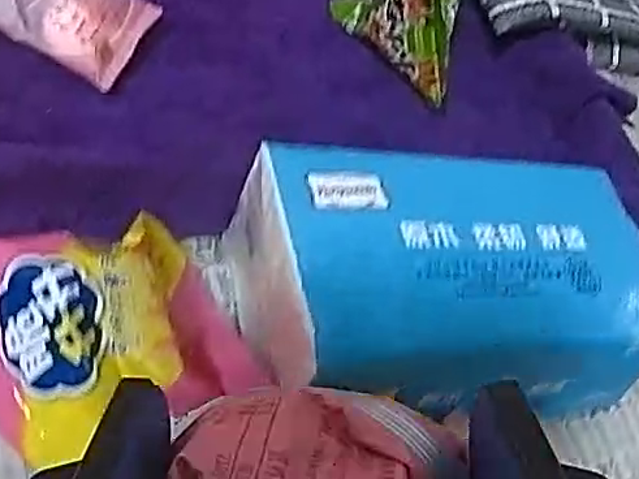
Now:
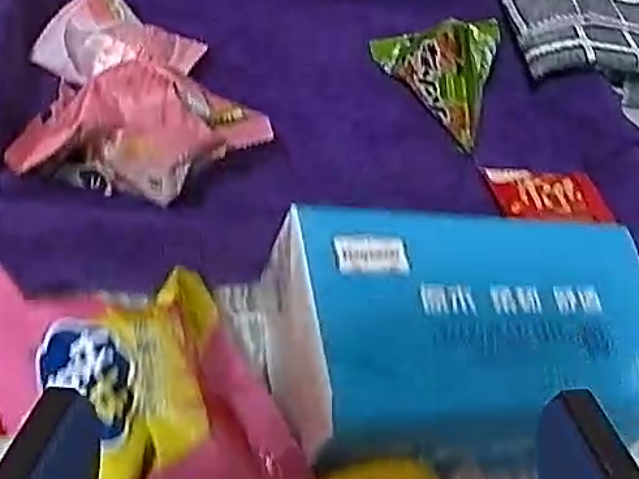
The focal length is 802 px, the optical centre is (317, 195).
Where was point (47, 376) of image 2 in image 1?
[7, 320]
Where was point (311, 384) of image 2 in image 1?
[290, 322]
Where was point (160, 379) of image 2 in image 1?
[129, 316]
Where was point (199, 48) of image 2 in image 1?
[154, 10]
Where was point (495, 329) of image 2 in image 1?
[479, 266]
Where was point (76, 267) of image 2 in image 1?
[36, 212]
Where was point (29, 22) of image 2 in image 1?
out of view
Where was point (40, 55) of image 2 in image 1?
out of view
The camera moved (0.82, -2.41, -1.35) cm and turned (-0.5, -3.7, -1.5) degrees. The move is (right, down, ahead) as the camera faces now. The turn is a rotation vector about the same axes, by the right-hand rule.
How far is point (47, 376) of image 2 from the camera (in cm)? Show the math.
In image 1: (7, 320)
Lens distortion: too large to triangulate
Depth by eye ≈ 22.4 cm
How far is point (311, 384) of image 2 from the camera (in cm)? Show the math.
In image 1: (290, 322)
Lens distortion: small
Without the rotation = (290, 322) rotated by (0.5, 3.7, 1.5) degrees = (339, 315)
Shift in y = 315 − 384 = -69 px
Pixels from centre = 315 − 195 = 120 px
Depth = (focal length × move down − pixels from centre × move ahead) ÷ shift = (802 × (-2.41) − 120 × (-1.35)) ÷ (-69) = (-1932.82 − (-162)) ÷ (-69) = -1770.82 ÷ (-69) = 25.7 cm
